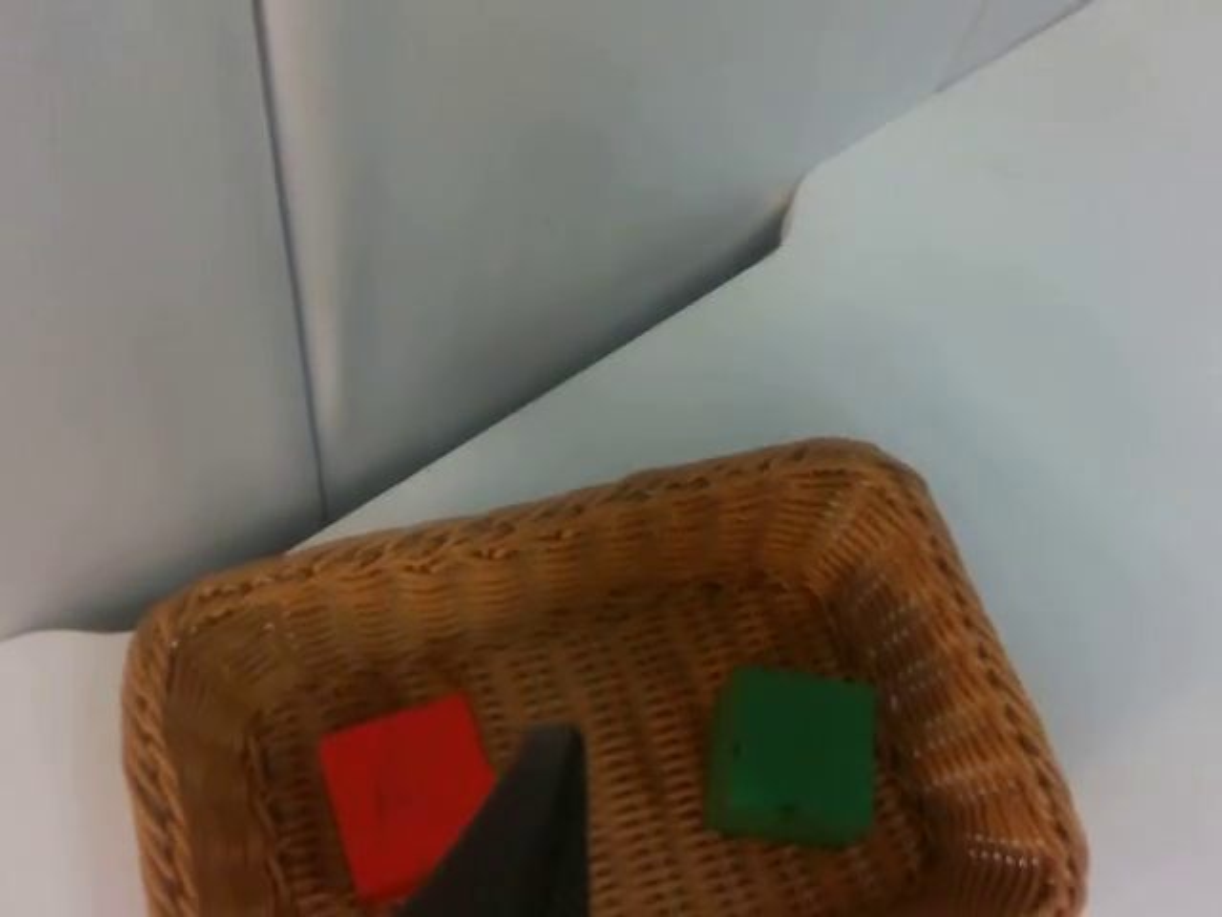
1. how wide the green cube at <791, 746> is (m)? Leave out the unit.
0.056
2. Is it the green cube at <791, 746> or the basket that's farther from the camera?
basket
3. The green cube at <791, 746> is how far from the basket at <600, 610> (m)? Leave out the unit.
0.097
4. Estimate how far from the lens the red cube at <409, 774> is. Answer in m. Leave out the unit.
0.367
